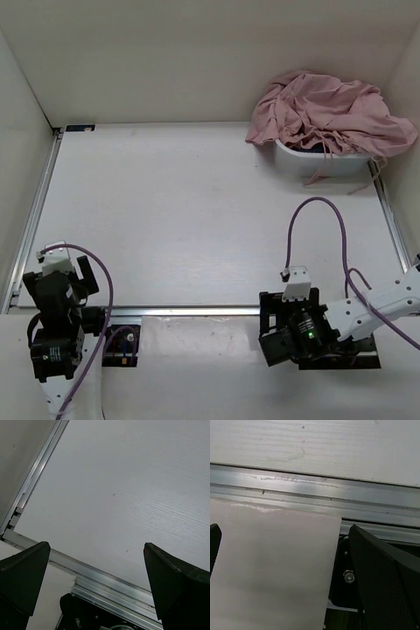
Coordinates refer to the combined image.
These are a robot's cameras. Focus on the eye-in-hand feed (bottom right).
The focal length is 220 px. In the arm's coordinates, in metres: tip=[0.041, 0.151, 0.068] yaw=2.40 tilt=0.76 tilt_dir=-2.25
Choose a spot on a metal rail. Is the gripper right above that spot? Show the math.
Metal rail: pixel (293, 489)
Spot straight below the gripper: (291, 516)
Offset right in the picture ≈ 0.003 m
Offset up in the picture ≈ 0.025 m
Picture right, in the arm's axes = (cos(yaw), sin(yaw)) = (cos(2.40), sin(2.40)) = (-0.737, 0.675)
Picture up, in the arm's axes = (-sin(yaw), cos(yaw)) = (-0.675, -0.737)
Move = offset right * picture right + offset up * picture up = 0.003 * (-0.737, 0.675) + 0.025 * (-0.675, -0.737) = (-0.019, -0.016) m
Goal = tip + move = (0.041, 0.151) + (-0.019, -0.016) = (0.022, 0.135) m
Length of the move = sqrt((-0.019)^2 + (-0.016)^2) = 0.025 m
Lined up (within 0.02 m)? 0.025 >= 0.02, so no
